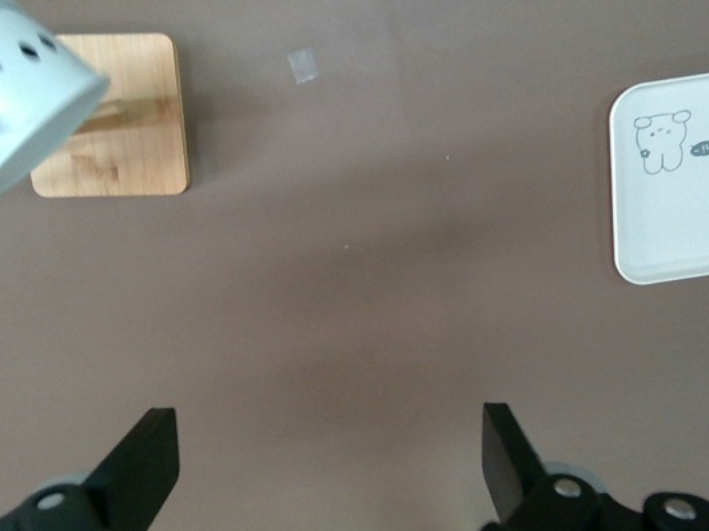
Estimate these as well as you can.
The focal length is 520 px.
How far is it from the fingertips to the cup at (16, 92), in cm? Roughly 22.8 centimetres.
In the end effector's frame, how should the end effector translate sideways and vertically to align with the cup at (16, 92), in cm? Left 16.5 centimetres, up 11.9 centimetres.
